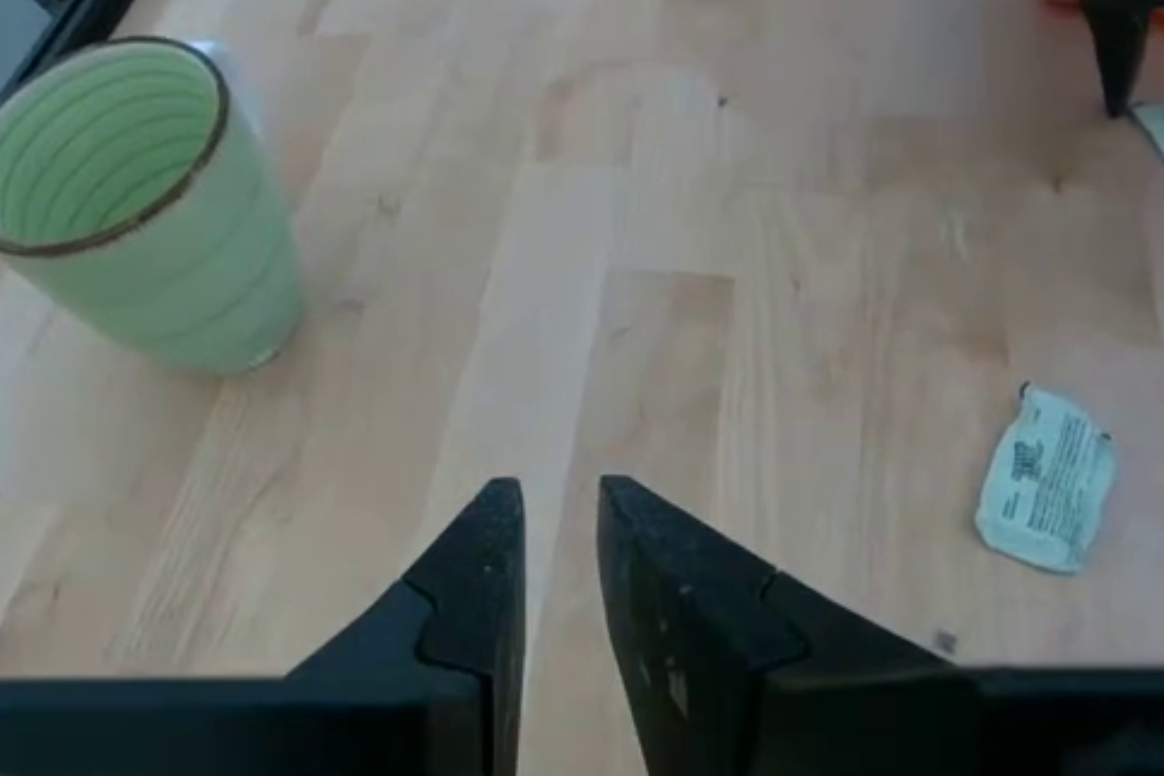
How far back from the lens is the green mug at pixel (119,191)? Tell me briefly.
Somewhere near 286 mm.

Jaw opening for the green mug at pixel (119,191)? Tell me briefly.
80 mm, roughly.

